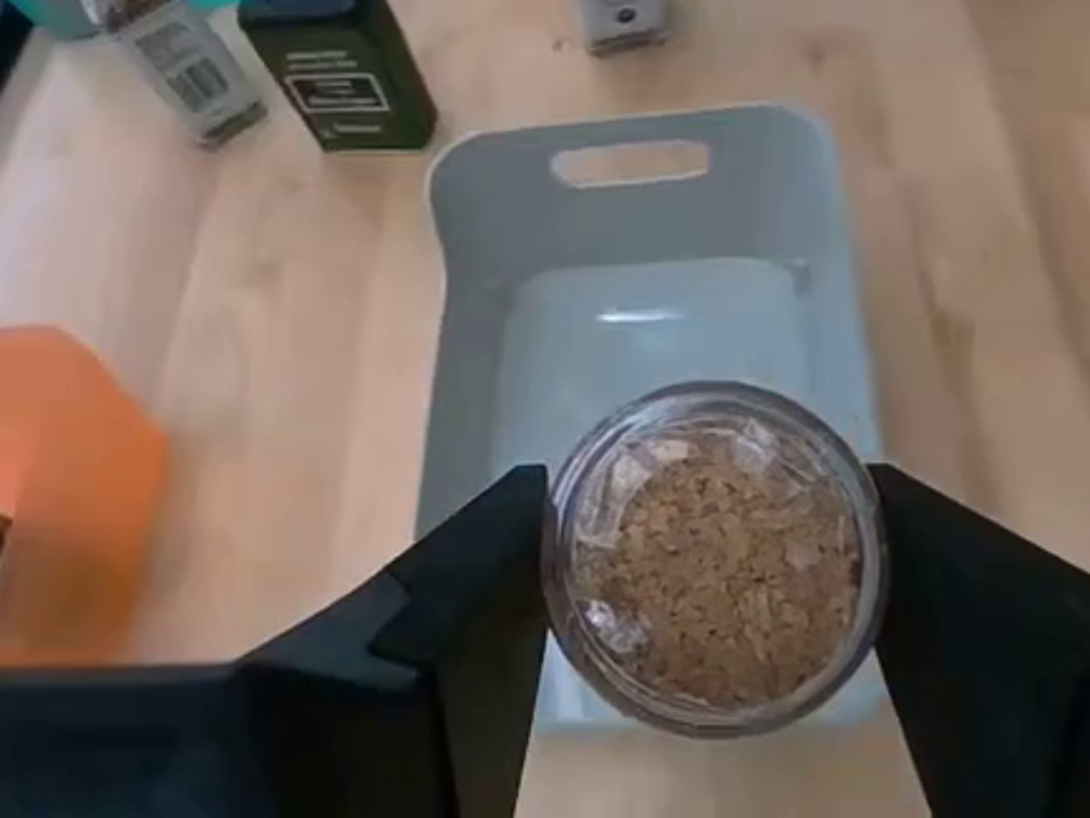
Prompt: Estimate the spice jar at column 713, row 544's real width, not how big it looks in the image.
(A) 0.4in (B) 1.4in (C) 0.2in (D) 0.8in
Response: B

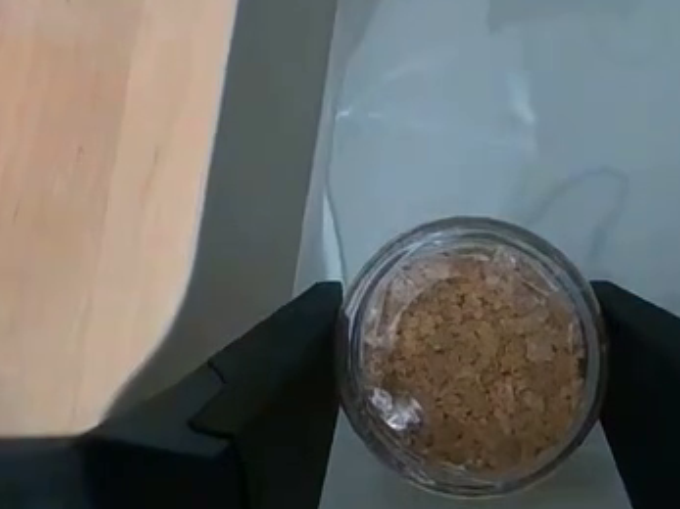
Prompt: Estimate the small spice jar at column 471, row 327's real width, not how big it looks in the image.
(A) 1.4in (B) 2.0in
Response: A

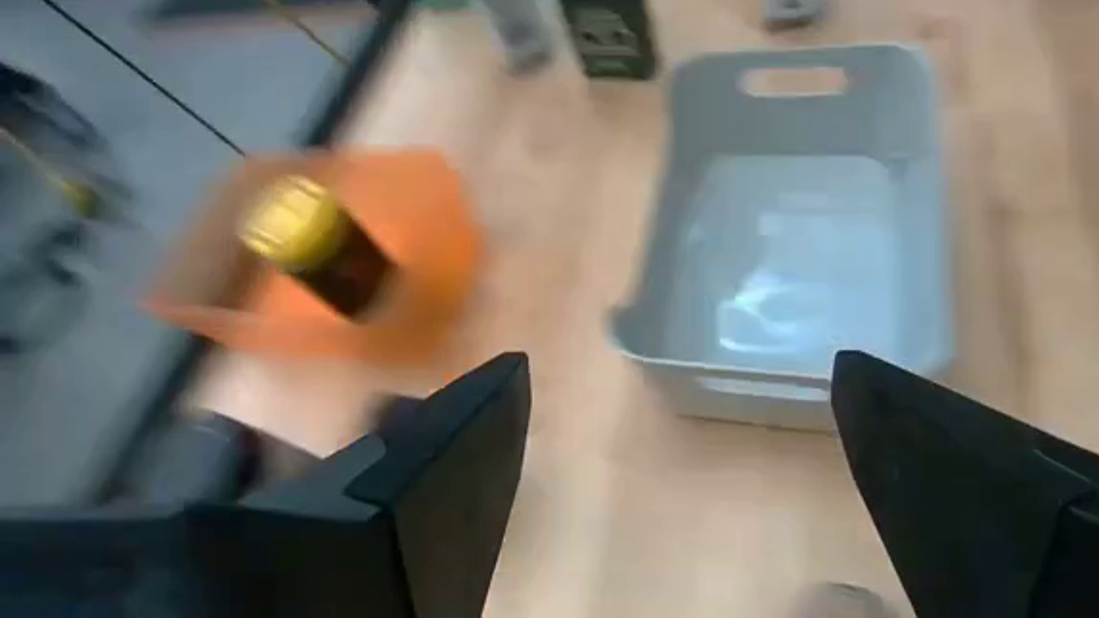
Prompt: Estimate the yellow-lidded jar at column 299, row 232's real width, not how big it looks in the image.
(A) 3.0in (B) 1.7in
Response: B

